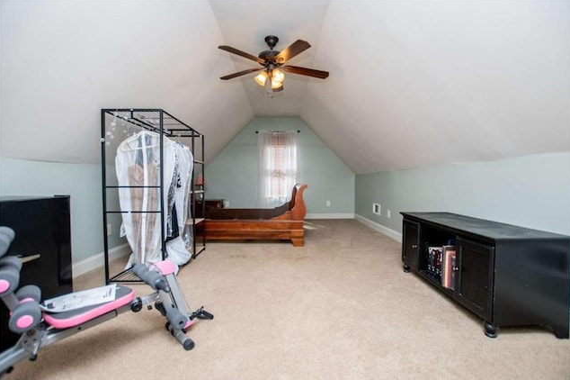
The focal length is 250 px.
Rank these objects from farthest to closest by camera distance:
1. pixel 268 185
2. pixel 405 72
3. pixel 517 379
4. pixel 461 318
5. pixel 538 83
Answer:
pixel 268 185
pixel 405 72
pixel 461 318
pixel 538 83
pixel 517 379

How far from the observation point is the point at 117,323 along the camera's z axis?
62.5 inches

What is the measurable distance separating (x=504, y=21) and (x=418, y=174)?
216 cm

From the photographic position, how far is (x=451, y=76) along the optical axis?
1.79 metres

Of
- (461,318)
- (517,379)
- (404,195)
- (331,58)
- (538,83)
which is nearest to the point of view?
(517,379)

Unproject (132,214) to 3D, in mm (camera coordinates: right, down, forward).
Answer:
(-1386, 225, 2296)

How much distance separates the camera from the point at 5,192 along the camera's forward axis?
6.01ft

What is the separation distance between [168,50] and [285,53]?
102cm

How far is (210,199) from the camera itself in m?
5.80

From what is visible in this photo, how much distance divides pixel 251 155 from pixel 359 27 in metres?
4.01

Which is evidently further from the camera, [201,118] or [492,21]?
[201,118]

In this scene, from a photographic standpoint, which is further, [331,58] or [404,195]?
[404,195]

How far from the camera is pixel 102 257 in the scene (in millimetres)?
2703

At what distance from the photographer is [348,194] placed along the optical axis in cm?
591

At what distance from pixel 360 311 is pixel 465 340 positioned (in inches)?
23.4

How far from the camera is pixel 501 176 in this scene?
2042mm

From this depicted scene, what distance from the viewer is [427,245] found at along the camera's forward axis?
7.30 ft

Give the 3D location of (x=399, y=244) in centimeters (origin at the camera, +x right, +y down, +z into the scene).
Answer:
(159, 75, 347)

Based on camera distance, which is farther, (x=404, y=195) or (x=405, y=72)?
(x=404, y=195)

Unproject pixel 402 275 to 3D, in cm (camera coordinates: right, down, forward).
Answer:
(111, 81, 237)

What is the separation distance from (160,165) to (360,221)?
14.1 feet

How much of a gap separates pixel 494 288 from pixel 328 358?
3.36ft

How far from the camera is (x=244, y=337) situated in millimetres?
1462
